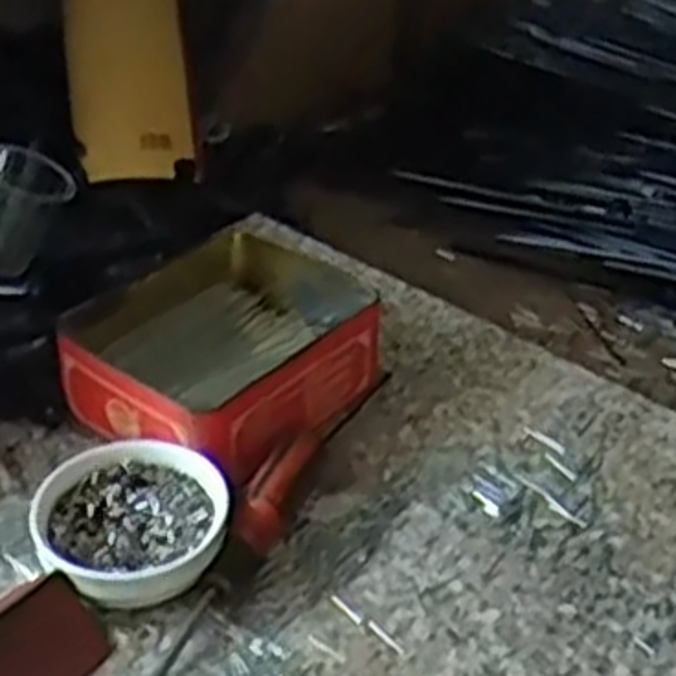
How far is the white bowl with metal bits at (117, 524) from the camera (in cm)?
44.9
